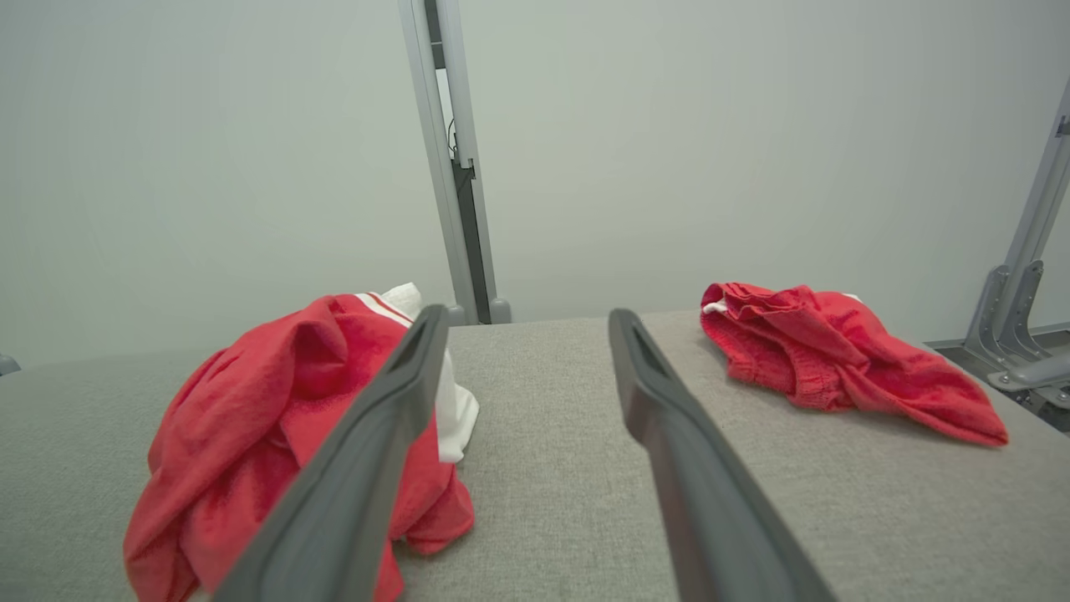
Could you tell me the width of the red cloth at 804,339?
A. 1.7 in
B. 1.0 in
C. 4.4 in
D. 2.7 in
D
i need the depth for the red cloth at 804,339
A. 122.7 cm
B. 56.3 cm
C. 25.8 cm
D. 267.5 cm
C
